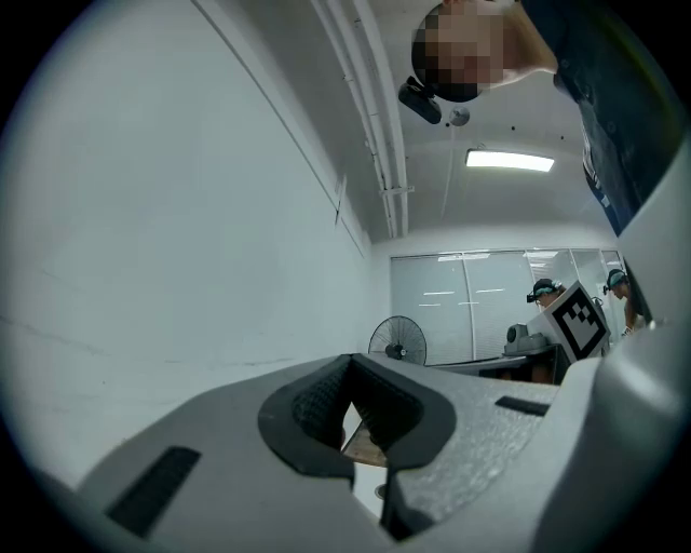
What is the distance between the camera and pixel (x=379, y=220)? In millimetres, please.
2858
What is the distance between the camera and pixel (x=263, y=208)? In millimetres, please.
594
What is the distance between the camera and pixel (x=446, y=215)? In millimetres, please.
2477
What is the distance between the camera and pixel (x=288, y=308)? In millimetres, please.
716
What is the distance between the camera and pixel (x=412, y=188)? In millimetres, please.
1651
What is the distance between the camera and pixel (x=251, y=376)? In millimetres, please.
476
